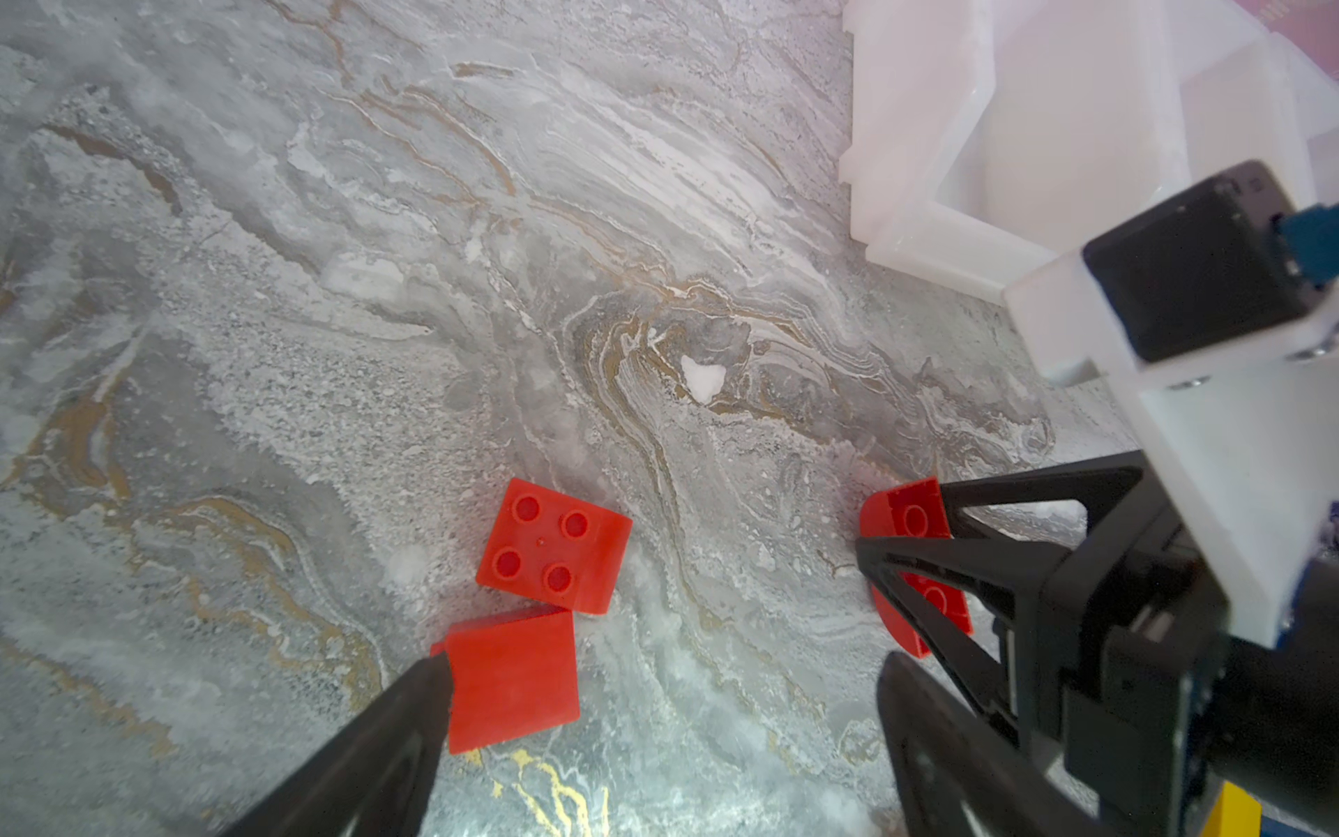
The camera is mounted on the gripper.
If the small red square plastic brick near 555,547 were pushed straight away from the red lego near 904,513, which way would it move from the camera's view, left or right? -> left
To nest the small red square plastic brick near 555,547 onto the red lego near 904,513, which horizontal direction must the small red square plastic brick near 555,547 move as the camera sees it: right or left? -> right
